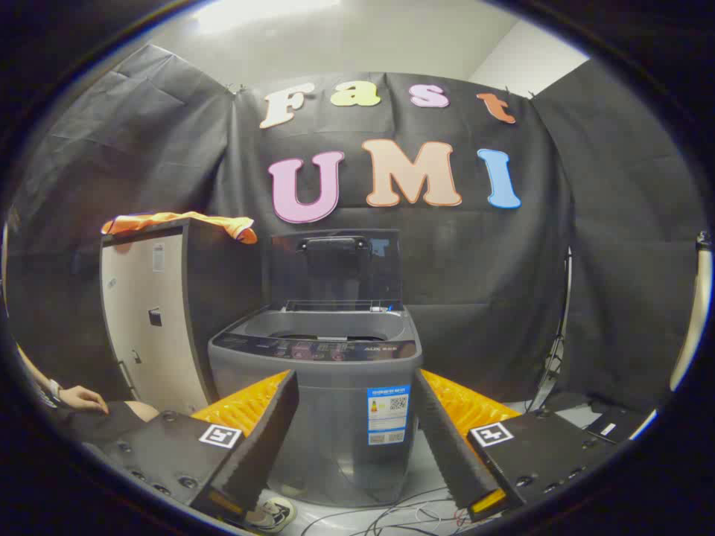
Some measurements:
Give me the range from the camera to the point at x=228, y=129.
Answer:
Approx. 83.3 cm.
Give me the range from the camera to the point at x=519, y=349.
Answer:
Approx. 76.1 cm.
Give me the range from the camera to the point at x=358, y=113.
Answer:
Approx. 80.5 cm.
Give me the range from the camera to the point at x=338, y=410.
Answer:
Approx. 31.9 cm.
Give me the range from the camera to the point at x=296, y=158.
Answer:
Approx. 81.8 cm.
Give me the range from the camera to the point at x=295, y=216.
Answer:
Approx. 83.7 cm.
